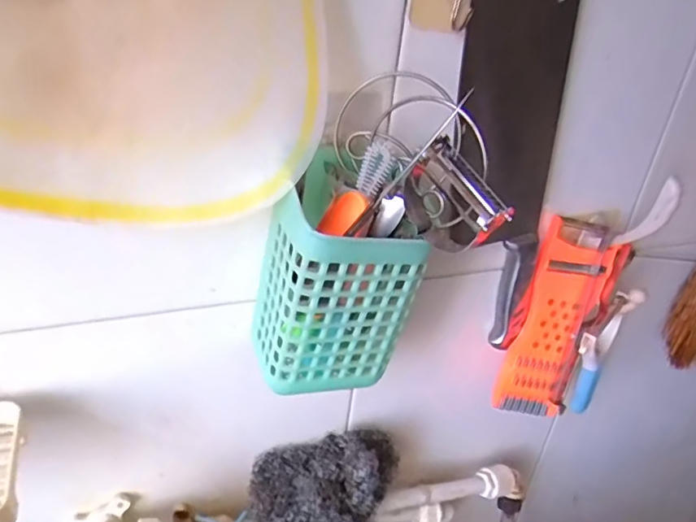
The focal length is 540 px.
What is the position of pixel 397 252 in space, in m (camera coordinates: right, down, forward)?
(0.027, -0.005, 0.295)

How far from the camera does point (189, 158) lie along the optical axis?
285mm

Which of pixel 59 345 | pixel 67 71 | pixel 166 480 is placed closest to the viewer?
pixel 67 71

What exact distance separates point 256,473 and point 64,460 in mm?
137

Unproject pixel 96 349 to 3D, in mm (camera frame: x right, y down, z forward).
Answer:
(-155, 54, 334)

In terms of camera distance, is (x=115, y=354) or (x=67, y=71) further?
(x=115, y=354)

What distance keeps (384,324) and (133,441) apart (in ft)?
0.659

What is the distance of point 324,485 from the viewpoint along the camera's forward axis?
1.320 ft

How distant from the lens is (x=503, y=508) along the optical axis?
1.795ft

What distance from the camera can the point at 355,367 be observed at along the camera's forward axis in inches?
13.30

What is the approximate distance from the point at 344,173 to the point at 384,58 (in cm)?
7.1

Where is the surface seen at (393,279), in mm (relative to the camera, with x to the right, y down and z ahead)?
(25, 10, 306)

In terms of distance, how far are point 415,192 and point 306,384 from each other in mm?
133

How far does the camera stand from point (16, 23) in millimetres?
241

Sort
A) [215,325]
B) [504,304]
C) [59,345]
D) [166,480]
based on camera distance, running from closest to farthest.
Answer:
[59,345] → [215,325] → [166,480] → [504,304]

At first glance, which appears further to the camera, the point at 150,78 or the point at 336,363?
the point at 336,363

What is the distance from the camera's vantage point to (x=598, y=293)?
0.445m

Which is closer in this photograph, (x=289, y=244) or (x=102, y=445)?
(x=289, y=244)

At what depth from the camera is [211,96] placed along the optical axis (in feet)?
0.901

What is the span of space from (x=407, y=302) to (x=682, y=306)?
352mm

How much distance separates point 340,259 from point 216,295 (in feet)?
0.348

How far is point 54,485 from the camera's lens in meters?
0.369

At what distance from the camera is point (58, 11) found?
0.244 meters
